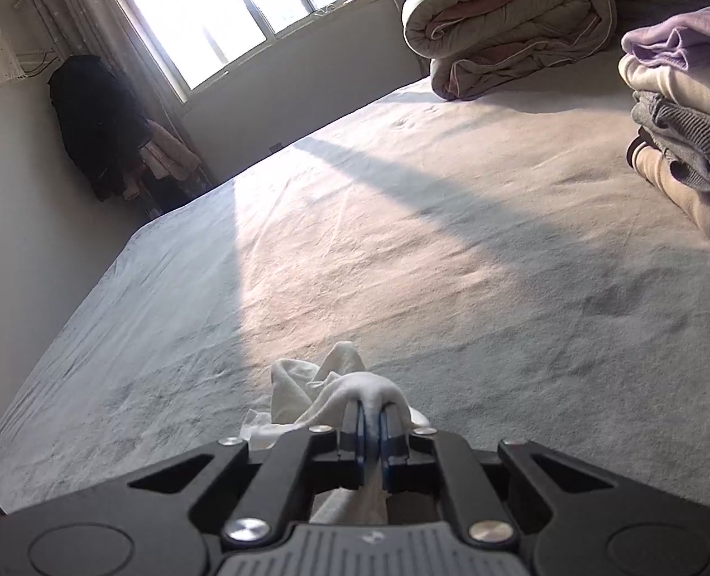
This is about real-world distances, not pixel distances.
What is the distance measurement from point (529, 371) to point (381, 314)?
0.161 meters

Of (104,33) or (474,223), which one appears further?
(104,33)

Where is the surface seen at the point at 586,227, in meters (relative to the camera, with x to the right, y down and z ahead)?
(0.201, -0.056, 0.321)

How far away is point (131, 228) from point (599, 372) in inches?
110.78

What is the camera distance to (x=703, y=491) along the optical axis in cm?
12.7

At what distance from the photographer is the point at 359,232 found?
0.540 meters

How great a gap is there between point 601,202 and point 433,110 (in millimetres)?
625

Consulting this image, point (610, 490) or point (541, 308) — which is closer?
point (610, 490)

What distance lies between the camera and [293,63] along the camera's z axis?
7.257 feet

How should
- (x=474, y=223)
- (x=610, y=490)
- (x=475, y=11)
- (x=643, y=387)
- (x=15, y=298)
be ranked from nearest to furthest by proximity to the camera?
(x=610, y=490)
(x=643, y=387)
(x=474, y=223)
(x=475, y=11)
(x=15, y=298)

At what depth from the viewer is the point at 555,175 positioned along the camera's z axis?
0.411 metres

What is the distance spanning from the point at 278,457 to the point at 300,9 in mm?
2731

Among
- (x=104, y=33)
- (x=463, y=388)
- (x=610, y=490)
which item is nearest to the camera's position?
(x=610, y=490)

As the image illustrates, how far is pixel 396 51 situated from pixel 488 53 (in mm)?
1598

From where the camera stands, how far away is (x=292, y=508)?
0.212 ft

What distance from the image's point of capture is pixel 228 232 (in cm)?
90.3

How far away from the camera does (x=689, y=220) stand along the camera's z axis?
0.261 m

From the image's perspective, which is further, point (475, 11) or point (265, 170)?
point (265, 170)

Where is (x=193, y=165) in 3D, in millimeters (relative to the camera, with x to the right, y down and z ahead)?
(-1024, -789, 2433)

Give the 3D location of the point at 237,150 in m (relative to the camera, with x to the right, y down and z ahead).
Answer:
(-0.755, -0.886, 2.503)

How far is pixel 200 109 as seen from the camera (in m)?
2.370

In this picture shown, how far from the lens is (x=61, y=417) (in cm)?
61.2

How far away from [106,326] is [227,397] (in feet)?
2.313
